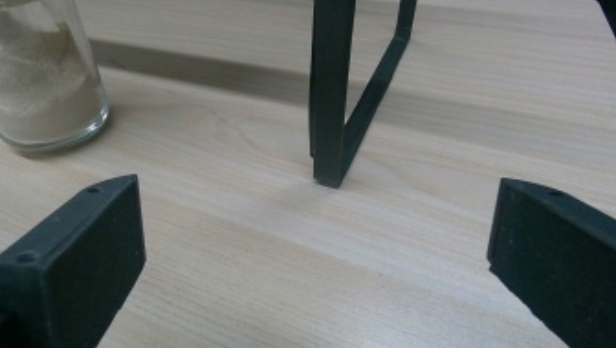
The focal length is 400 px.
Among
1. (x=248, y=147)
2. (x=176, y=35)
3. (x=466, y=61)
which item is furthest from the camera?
(x=176, y=35)

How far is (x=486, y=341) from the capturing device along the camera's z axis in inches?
3.82

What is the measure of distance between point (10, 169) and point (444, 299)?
0.160 m

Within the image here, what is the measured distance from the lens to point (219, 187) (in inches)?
5.47

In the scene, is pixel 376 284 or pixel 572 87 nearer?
pixel 376 284

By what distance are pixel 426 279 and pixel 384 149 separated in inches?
2.42

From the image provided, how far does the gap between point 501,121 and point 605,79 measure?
0.076 meters

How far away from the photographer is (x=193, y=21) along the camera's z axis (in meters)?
0.288

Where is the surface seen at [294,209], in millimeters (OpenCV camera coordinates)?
(-5, 12, 131)

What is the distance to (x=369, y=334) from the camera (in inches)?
3.85

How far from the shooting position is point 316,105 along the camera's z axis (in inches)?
4.59

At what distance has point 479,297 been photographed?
4.20 inches

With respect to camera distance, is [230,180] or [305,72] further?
[305,72]

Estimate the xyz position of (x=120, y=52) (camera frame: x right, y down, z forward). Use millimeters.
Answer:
(-118, -77, 241)

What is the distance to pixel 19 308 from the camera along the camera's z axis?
4.1cm

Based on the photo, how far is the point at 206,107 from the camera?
0.185m

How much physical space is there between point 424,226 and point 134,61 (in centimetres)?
19.1

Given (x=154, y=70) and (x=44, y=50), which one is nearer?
(x=44, y=50)

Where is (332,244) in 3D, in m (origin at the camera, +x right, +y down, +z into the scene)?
(0.007, 0.021, 0.119)

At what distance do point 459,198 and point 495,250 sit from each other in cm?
6.5

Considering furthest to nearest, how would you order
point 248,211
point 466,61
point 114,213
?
point 466,61 → point 248,211 → point 114,213

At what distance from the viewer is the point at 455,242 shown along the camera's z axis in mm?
121

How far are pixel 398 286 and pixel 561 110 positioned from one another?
5.05 inches
